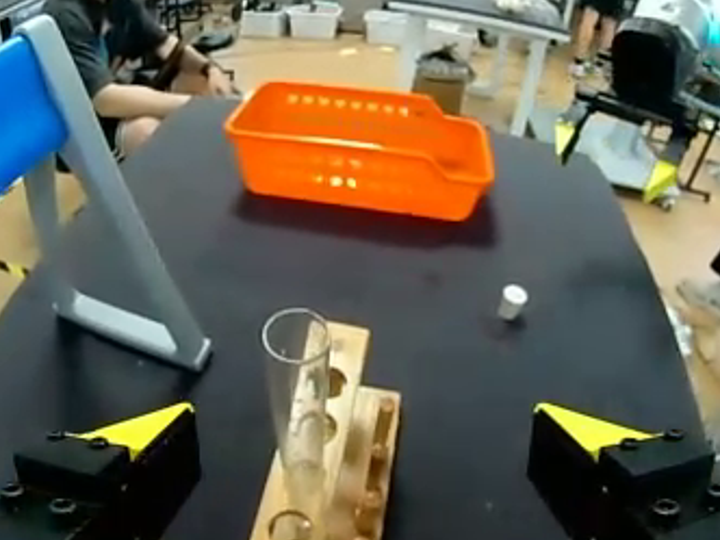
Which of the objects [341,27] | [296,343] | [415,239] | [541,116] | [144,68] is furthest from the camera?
[341,27]

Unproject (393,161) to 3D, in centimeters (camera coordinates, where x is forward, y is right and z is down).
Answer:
(45.7, 3.4, -10.9)

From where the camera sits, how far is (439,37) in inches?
109.17

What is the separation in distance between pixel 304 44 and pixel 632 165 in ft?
8.25

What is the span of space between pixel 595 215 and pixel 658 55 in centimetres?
27.0

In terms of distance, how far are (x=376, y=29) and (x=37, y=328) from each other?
347.6 centimetres

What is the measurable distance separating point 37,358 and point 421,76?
87.70 inches

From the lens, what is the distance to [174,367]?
0.35 meters

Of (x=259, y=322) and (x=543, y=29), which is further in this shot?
(x=543, y=29)

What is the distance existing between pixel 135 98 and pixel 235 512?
3.682 feet

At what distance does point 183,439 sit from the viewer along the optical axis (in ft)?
0.32

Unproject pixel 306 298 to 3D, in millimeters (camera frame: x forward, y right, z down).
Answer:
(419, -48, 26)

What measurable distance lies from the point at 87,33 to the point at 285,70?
6.425 ft

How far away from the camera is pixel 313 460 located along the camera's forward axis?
0.20 meters

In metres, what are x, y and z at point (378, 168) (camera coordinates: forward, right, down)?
(0.468, 0.019, -0.105)

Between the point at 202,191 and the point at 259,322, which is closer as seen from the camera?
the point at 259,322

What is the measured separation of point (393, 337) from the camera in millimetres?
396

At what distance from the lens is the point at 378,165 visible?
1.522 feet

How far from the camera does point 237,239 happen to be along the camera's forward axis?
46.9 cm

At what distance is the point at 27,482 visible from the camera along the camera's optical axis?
0.06 m

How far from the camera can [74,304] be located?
0.36 meters

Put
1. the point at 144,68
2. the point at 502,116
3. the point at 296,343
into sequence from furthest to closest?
1. the point at 502,116
2. the point at 144,68
3. the point at 296,343

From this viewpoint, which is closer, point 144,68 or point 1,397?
point 1,397
